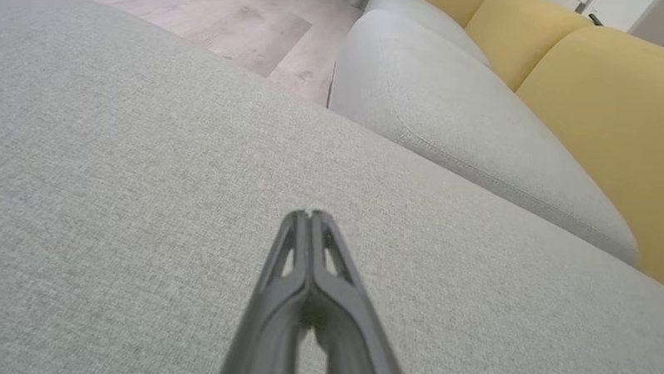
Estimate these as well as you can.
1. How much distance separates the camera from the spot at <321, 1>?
2.957 metres
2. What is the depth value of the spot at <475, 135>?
0.693 metres
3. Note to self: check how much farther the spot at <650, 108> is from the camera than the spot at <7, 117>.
0.769 metres
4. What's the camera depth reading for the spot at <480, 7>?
2.561 metres
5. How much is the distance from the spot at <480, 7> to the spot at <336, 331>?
2.883 metres
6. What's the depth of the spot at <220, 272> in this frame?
0.191 metres
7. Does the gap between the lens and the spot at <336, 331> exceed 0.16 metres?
No
